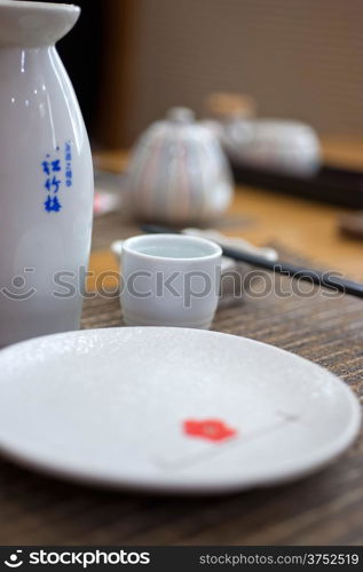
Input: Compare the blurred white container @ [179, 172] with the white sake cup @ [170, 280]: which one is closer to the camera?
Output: The white sake cup
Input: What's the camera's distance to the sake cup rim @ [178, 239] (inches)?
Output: 23.5 in
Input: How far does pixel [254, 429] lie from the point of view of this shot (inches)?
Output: 17.8 in
